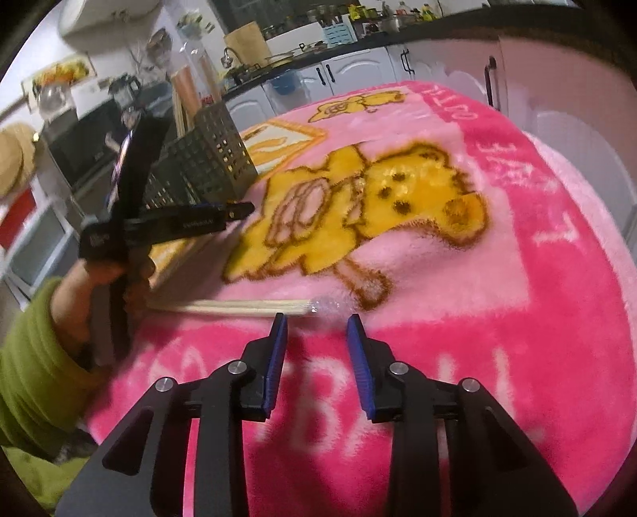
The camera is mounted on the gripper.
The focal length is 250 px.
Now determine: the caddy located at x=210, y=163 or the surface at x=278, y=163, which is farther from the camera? The surface at x=278, y=163.
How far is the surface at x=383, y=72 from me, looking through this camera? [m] 1.104 metres.
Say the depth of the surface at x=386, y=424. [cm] 8.6 centimetres.
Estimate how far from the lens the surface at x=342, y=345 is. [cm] 11.9 centimetres.
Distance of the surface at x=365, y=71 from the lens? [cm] 111.9 centimetres.
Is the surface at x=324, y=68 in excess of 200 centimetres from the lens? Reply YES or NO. NO.
